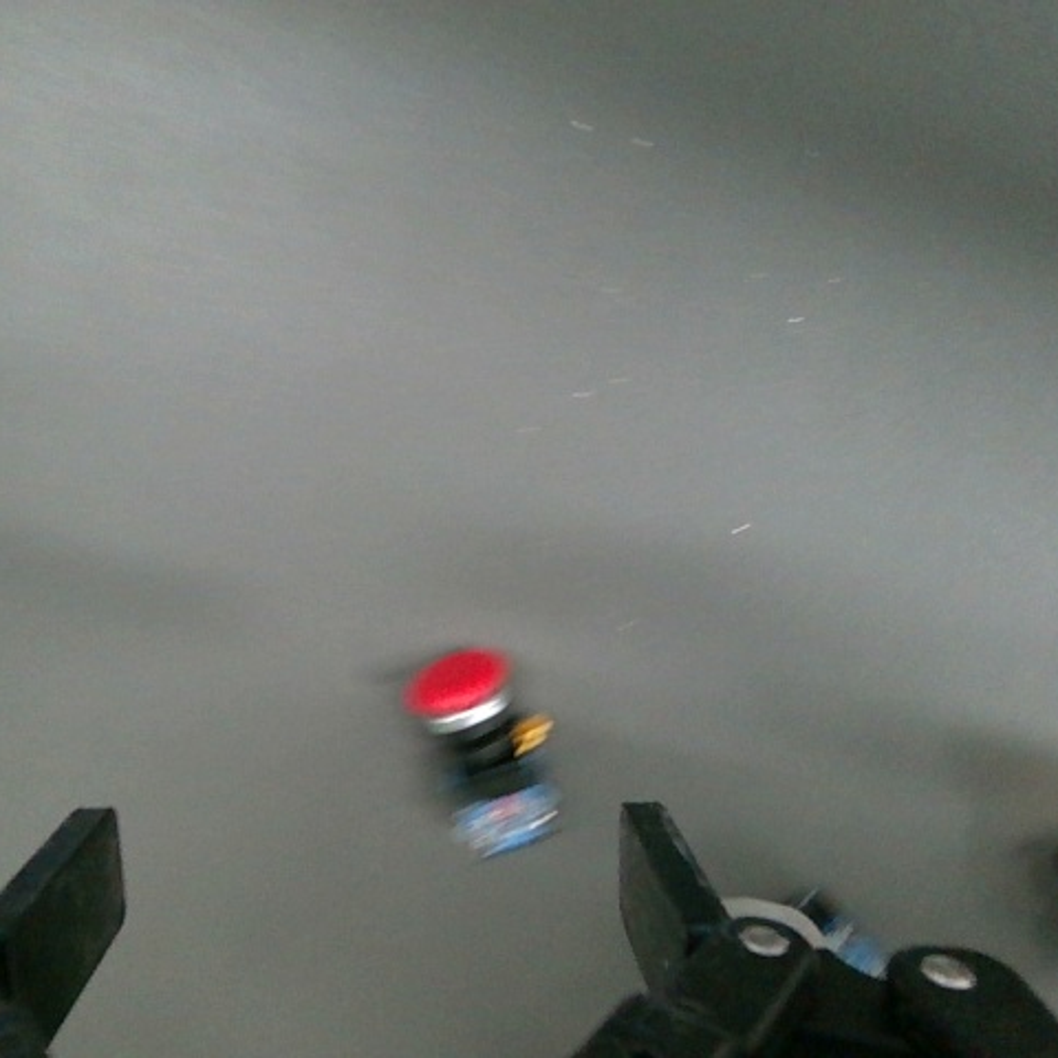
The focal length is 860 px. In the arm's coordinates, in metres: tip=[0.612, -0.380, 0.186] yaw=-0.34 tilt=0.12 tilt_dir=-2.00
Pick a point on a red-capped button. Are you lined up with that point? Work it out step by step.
Red-capped button: at (474, 748)
Where the gripper would land: (407, 594)
Gap right in the image ≈ 0.026 m
Gap up in the image ≈ -0.056 m
Image right, in the arm's axes = (cos(yaw), sin(yaw)) = (cos(-0.34), sin(-0.34)) = (0.943, -0.333)
Image up, in the arm's axes = (-sin(yaw), cos(yaw)) = (0.333, 0.943)
Move = gap right × image right + gap up × image up = 0.026 × (0.943, -0.333) + (-0.056) × (0.333, 0.943) = (0.006, -0.061) m
Goal = tip + move = (0.612, -0.380) + (0.006, -0.061) = (0.618, -0.441) m
Distance to move = √(0.006² + (-0.061)²) = 0.061 m
Lined up (within 0.02 m)? 0.061 ≥ 0.02, so no
